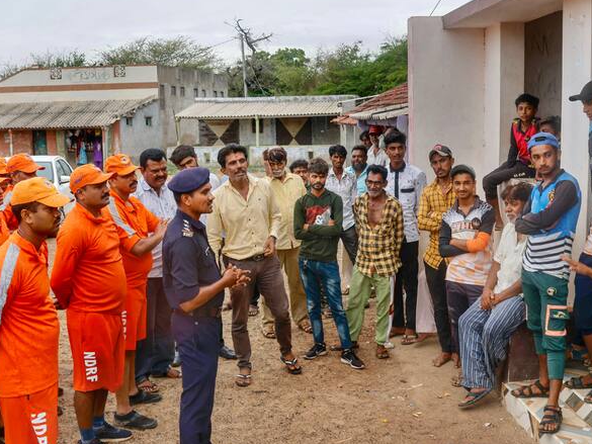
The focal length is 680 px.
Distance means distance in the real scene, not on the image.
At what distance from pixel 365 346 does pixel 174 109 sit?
30998 millimetres

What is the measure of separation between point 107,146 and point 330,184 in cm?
2582

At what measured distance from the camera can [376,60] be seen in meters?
35.2

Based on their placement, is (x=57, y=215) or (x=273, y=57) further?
(x=273, y=57)

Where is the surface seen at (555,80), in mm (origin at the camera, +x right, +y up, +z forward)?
(3139, 1717, 8282)

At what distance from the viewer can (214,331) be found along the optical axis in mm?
4154

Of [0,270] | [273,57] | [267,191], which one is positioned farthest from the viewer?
[273,57]

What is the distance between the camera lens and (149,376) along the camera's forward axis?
616 cm

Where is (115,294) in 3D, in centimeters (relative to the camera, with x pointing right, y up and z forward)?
(-123, -50, 464)

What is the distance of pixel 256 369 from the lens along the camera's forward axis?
21.4 ft

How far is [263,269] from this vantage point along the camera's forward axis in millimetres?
6180

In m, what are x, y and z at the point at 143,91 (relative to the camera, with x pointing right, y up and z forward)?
(-7.67, 6.56, 34.13)

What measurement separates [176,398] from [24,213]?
8.95 ft

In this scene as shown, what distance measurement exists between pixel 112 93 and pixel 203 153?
6.83 metres

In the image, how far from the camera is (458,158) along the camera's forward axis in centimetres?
756

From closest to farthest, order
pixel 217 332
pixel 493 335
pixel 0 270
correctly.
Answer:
pixel 0 270 → pixel 217 332 → pixel 493 335

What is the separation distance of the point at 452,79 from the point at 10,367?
5.58 m

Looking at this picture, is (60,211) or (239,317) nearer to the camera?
(60,211)

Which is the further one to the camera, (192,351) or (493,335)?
(493,335)

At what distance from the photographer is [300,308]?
770cm

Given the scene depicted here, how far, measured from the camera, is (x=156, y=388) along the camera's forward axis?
5931mm

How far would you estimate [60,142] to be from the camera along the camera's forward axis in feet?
108

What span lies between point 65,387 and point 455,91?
5020 millimetres
